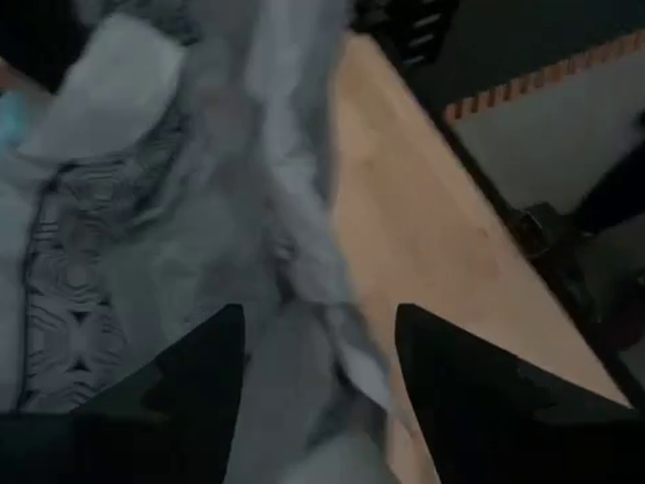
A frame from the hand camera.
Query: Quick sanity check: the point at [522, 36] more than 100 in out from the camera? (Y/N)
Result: N
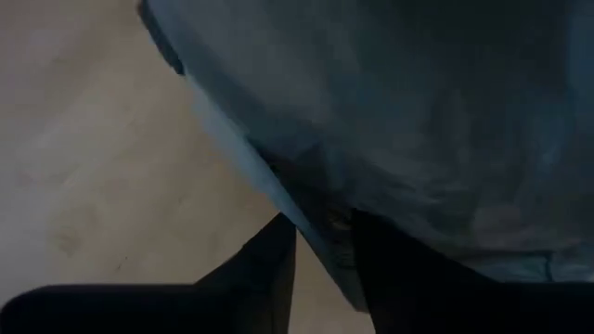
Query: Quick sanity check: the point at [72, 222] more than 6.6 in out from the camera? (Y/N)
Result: Y
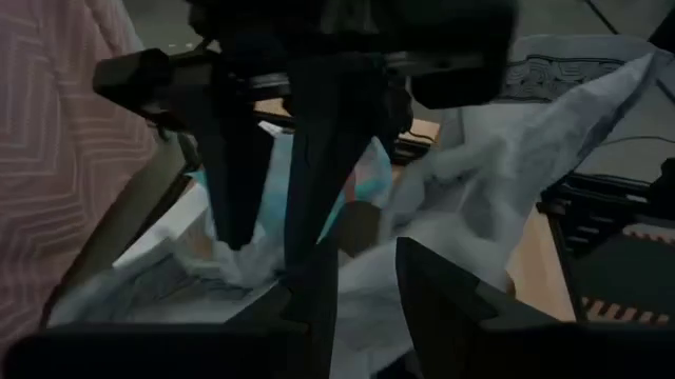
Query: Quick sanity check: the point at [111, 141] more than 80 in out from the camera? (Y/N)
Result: N
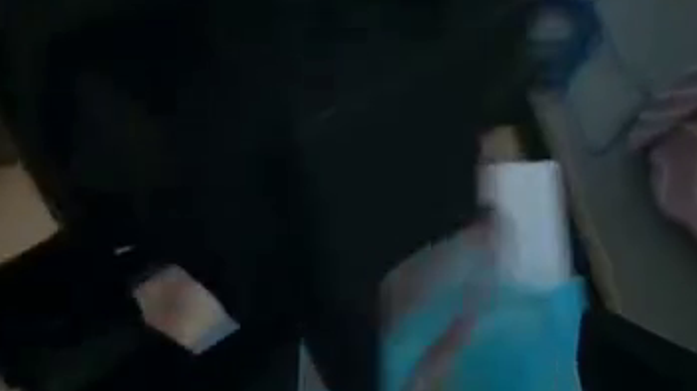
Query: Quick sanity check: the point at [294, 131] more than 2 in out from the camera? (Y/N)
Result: Y
